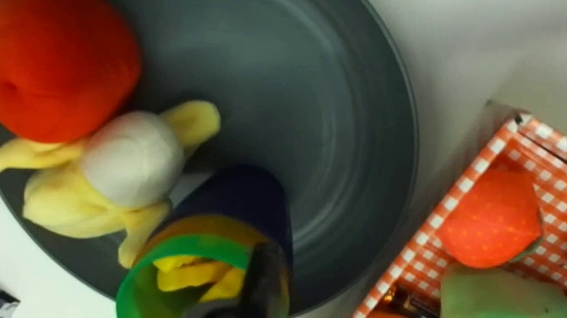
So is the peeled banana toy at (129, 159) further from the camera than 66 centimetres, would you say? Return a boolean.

false

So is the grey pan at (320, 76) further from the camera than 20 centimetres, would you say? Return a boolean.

true

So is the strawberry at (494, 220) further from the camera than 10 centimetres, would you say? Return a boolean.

true

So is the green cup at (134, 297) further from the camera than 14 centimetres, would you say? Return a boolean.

true

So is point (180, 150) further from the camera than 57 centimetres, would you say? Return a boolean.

false

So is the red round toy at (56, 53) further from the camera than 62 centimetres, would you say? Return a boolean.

false

